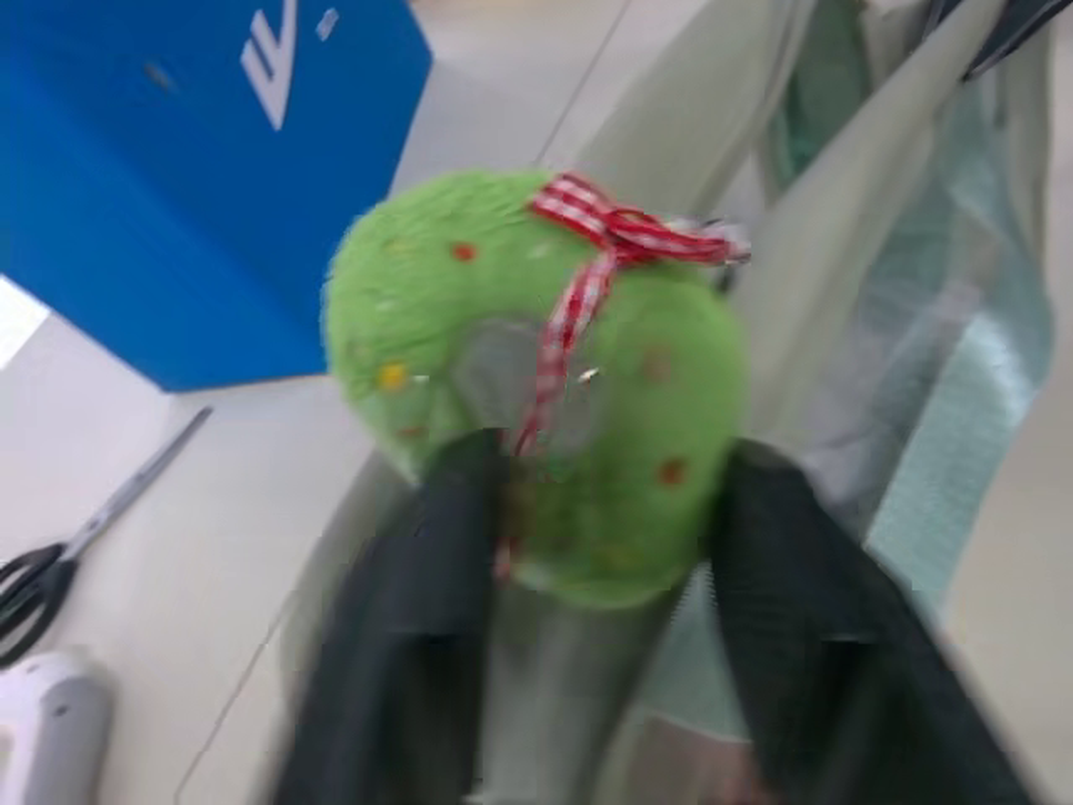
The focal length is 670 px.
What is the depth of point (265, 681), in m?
0.284
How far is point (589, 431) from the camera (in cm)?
8.9
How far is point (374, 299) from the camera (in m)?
0.096
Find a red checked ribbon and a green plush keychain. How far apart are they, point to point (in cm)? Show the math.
Red checked ribbon: at (631, 238), depth ≈ 8.5 cm
Green plush keychain: at (523, 306), depth ≈ 9.0 cm
Offset in the image plane ≈ 1.6 cm
Depth offset = 9.0 - 8.5 = 0.5 cm
Distance = √(offset in the image plane² + depth offset²) = √(1.6² + 0.5²) = 1.7 cm
